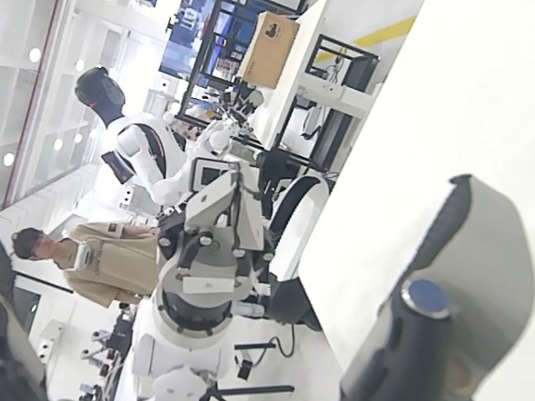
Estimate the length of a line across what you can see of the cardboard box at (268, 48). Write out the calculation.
Actual size ≈ 32.8 cm
Edges: (256, 84), (280, 16)
Size in the image = √((280 − 256)² + (84 − 16)²) = 72 px
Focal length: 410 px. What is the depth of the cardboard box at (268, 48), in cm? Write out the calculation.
Depth = focal length × actual size ÷ size in the image = 410 × 32.8 ÷ 72 = 186.8 cm
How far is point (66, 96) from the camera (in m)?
5.406
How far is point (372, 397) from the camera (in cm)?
6.8
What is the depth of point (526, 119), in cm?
28.9
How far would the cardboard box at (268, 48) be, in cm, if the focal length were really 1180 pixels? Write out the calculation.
Depth = focal length × actual size ÷ size in the image = 1180 × 32.8 ÷ 72 = 537.6 cm
